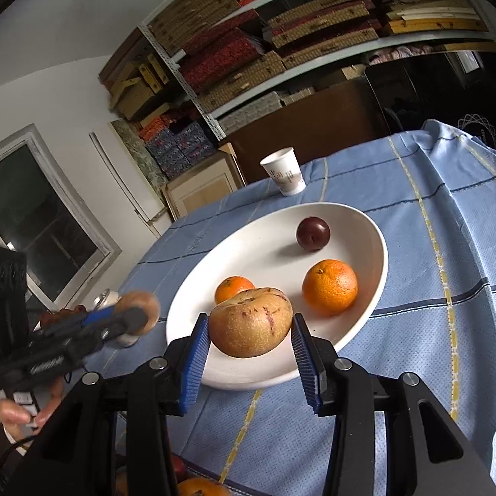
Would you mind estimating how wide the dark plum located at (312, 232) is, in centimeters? 4.1cm, roughly.
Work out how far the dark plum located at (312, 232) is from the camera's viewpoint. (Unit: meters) About 0.262m from the camera.
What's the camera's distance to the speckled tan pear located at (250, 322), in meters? The depth is 0.111m.
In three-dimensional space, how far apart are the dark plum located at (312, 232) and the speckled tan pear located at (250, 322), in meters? Estimated: 0.178m.
